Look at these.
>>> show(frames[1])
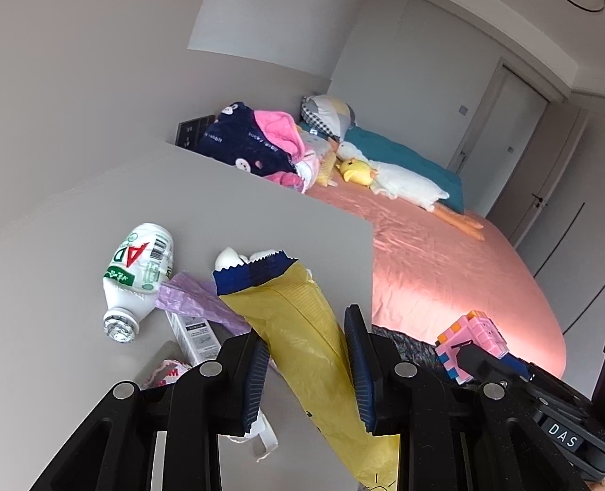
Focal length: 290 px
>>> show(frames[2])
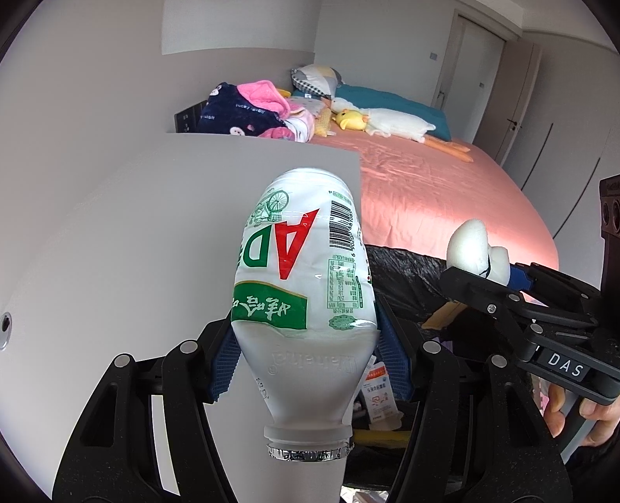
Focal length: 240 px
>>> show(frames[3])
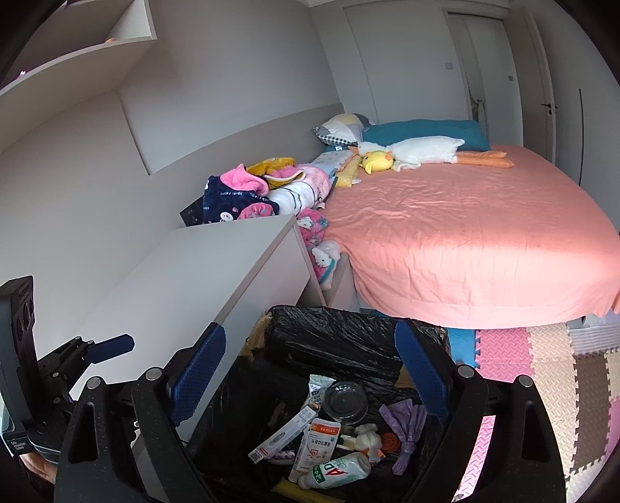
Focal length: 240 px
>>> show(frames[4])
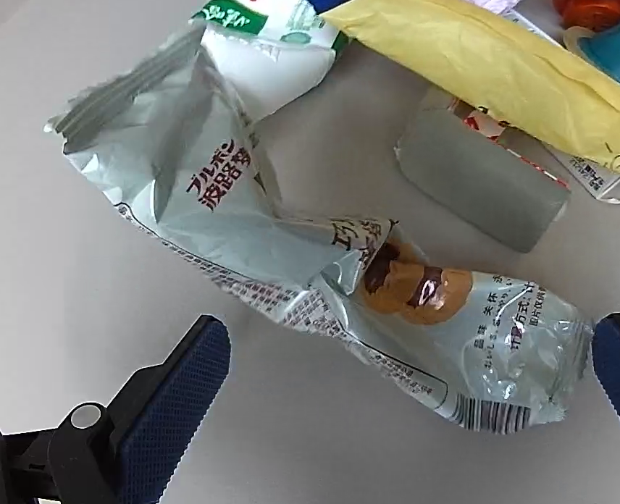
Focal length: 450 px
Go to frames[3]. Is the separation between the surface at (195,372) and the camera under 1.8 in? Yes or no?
No.
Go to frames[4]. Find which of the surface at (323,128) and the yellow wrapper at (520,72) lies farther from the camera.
The surface at (323,128).
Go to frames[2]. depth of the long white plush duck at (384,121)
55.8 in.
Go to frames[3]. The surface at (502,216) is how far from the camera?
28.9 in.
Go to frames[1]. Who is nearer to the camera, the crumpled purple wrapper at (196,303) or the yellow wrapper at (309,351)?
The yellow wrapper.
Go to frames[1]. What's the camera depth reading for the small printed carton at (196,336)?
8.9 in.
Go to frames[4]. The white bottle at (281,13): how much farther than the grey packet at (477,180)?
1.3 in.
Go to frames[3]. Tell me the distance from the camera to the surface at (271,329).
17.1 in.
